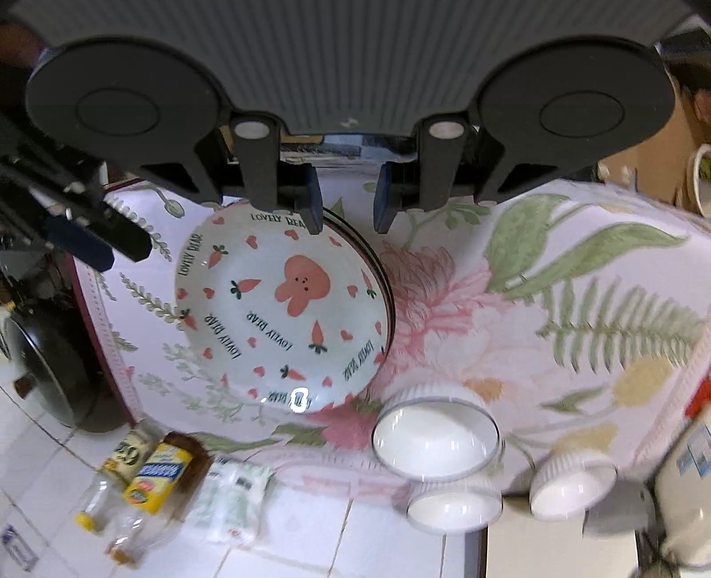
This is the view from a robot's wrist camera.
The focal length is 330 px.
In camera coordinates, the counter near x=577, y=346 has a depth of 272 mm.
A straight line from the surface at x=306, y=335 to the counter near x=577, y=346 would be 266 mm long.
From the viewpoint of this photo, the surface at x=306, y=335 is 300 mm away.
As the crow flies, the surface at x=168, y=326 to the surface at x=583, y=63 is 438 mm.
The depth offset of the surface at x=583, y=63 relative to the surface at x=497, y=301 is -239 mm.
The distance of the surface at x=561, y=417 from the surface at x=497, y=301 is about 178 mm.
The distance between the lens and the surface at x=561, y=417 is 310 mm.
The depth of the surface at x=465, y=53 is 39 mm.
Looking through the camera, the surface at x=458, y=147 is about 66 mm away.
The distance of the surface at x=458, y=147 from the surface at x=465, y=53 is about 28 mm.
